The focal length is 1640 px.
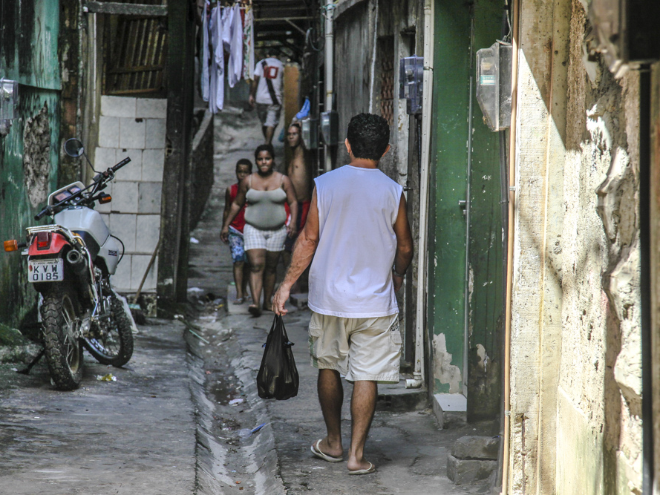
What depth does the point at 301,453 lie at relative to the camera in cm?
917

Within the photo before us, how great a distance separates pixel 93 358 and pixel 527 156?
7167 millimetres

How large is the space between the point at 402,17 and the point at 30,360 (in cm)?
406

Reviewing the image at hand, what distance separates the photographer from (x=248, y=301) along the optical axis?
1960cm

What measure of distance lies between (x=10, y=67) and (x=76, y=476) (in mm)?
6077

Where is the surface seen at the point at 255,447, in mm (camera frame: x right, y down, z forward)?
(-457, 1229, 10114)

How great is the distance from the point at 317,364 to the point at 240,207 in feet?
33.7

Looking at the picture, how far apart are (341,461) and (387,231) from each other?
1323mm

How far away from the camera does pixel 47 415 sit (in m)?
9.96

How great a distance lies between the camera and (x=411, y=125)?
1224 cm

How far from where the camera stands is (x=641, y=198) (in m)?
4.34

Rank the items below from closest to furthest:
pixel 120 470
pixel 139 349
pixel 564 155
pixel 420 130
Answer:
pixel 564 155 < pixel 120 470 < pixel 420 130 < pixel 139 349

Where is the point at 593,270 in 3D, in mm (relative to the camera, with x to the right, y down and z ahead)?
(917, 80, 5706)

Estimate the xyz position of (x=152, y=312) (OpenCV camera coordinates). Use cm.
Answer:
(-191, 70, 1774)

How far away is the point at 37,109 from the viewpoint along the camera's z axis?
607 inches

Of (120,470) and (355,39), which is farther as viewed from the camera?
(355,39)

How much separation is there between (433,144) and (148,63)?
40.2 feet

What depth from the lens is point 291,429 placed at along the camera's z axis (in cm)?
1020

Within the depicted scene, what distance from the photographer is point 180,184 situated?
60.9ft

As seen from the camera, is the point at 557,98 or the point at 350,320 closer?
the point at 557,98

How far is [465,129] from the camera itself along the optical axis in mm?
10531

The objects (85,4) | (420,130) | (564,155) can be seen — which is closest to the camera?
(564,155)

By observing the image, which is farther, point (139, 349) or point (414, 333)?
point (139, 349)
